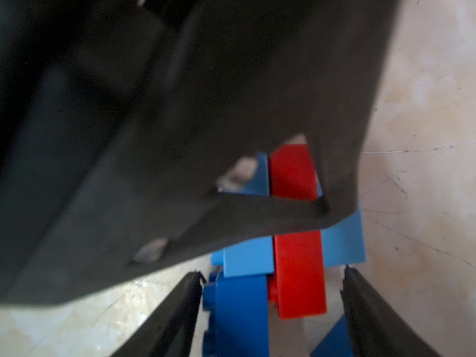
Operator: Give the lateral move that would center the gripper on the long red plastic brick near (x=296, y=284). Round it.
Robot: 1cm right
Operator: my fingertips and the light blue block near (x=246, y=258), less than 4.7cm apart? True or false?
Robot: True
